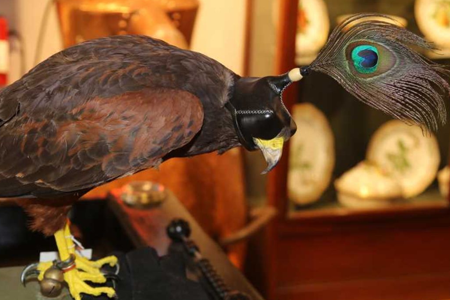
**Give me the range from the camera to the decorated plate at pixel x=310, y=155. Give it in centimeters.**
~261.7 cm.

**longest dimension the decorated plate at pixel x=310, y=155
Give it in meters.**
~0.210 m.

